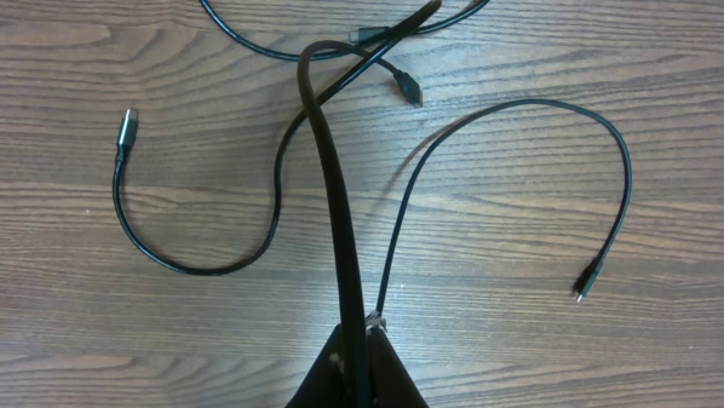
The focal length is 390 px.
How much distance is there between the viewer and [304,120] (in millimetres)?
313

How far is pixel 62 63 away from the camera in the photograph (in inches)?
11.75

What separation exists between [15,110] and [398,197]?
311 millimetres

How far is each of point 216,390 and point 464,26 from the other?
0.387m

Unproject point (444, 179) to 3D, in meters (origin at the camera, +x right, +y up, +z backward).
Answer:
(0.069, 0.020, -0.327)

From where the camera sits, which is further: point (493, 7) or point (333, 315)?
point (333, 315)

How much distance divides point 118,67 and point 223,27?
0.290 feet

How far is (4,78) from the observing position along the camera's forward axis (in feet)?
0.984

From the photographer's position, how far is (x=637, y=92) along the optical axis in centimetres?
31.3

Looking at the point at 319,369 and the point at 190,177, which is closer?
the point at 319,369

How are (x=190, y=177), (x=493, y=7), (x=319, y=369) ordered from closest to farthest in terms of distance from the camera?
1. (x=319, y=369)
2. (x=493, y=7)
3. (x=190, y=177)

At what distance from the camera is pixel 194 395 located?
0.372 meters

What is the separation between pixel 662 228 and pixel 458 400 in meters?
0.244

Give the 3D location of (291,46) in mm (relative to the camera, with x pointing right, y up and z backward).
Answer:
(-54, 120, -299)

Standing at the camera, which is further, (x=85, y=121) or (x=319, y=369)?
(x=85, y=121)

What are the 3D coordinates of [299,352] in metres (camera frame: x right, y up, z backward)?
(-0.058, -0.138, -0.363)

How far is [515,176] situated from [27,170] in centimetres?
39.9

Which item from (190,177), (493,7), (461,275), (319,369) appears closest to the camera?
(319,369)

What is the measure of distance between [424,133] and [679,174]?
8.77 inches

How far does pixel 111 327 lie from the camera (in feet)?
1.155

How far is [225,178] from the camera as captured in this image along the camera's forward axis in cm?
32.3

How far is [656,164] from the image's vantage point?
32.8 cm

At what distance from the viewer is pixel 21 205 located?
32.4 centimetres
